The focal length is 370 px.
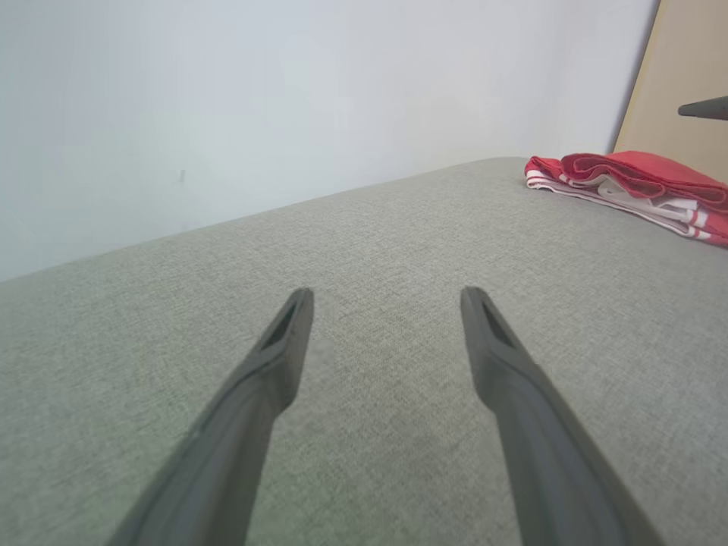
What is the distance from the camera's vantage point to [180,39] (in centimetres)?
36.5

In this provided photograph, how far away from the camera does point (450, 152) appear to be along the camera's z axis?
2.157 feet

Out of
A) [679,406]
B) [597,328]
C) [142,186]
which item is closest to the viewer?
[679,406]

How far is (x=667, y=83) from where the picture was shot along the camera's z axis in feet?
2.683

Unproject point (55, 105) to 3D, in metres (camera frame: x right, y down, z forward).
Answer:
(-0.271, -0.148, 0.326)

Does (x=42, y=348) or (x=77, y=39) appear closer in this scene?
(x=42, y=348)

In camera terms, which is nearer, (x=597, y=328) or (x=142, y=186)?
(x=597, y=328)

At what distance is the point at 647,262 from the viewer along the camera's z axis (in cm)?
23.7

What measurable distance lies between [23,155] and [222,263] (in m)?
0.258

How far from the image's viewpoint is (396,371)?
14.6cm

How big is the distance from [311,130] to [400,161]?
0.171 m

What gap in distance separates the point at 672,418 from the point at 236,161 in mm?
455

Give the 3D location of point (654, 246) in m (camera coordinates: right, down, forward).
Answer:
(0.219, -0.021, 0.260)

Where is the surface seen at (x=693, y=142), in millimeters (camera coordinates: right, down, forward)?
(781, -313, 811)

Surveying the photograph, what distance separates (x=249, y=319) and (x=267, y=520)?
0.092 m

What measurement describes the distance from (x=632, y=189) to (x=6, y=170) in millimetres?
549

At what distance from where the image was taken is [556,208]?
12.44 inches

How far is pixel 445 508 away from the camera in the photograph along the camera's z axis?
102 mm

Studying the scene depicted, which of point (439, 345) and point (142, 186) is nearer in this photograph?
point (439, 345)

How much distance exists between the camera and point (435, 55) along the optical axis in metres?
0.565

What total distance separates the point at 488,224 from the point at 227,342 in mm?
208

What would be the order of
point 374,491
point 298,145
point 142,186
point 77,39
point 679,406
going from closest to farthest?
1. point 374,491
2. point 679,406
3. point 77,39
4. point 142,186
5. point 298,145

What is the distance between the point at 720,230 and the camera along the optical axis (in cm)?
26.9
